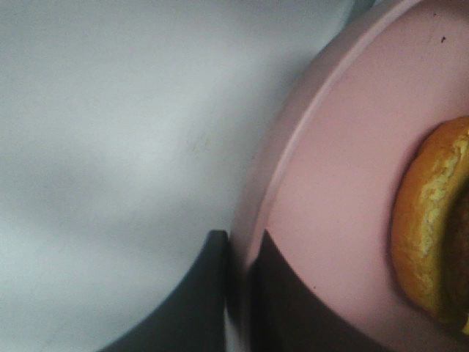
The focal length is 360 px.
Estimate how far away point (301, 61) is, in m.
0.223
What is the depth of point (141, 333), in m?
0.064
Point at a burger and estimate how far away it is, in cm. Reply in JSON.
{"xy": [432, 220], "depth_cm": 14.2}
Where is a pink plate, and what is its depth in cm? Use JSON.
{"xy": [330, 183], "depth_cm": 13.2}
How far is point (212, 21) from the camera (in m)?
0.195
